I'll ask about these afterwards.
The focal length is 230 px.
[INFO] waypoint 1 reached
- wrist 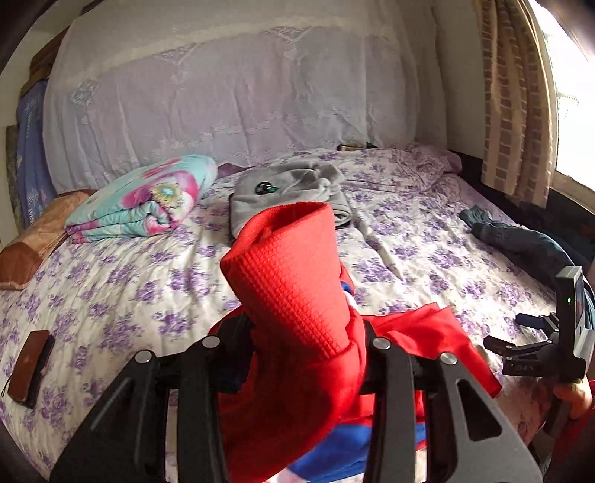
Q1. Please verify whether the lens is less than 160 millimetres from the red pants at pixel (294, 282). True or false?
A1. true

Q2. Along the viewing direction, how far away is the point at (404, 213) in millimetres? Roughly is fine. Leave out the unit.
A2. 580

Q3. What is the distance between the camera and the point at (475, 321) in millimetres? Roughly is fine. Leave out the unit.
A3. 237

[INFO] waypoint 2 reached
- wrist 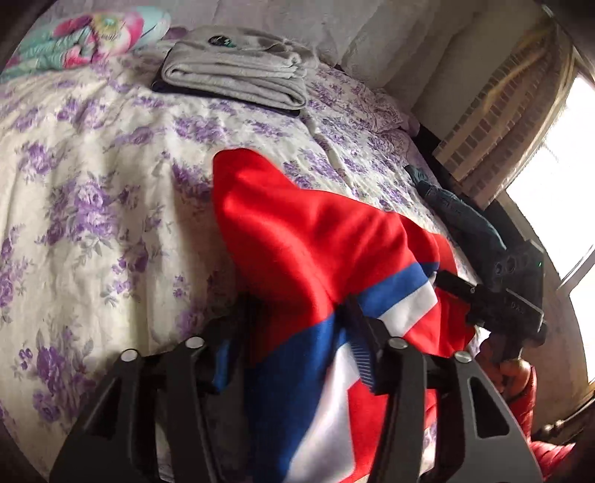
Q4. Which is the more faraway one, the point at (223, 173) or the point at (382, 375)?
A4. point at (223, 173)

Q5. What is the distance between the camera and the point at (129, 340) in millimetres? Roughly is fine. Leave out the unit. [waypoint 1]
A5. 217

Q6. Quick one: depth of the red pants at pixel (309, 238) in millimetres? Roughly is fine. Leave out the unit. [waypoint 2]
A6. 123

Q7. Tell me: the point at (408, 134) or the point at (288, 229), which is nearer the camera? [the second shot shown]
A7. point at (288, 229)

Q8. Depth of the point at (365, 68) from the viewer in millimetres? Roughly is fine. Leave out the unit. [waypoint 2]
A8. 642

